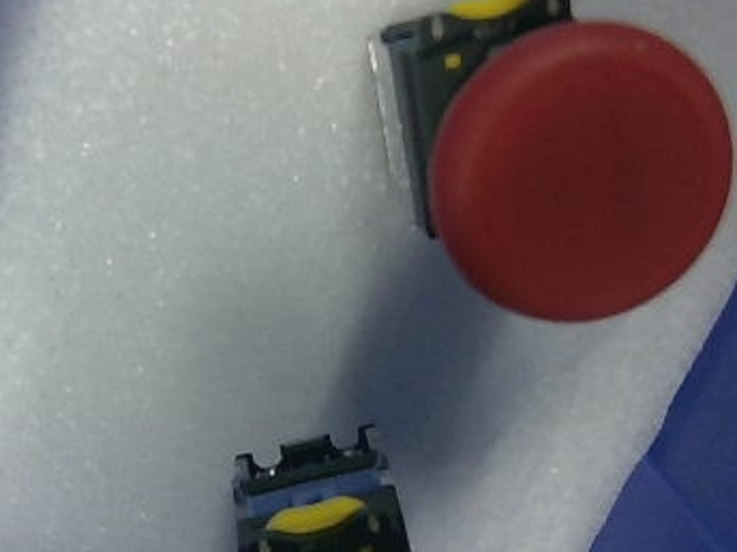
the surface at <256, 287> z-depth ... 0.204m
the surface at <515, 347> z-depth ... 0.213m
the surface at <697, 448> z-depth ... 0.209m
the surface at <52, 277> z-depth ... 0.198m
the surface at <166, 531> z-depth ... 0.215m
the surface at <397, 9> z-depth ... 0.193m
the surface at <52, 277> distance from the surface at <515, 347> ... 0.097m
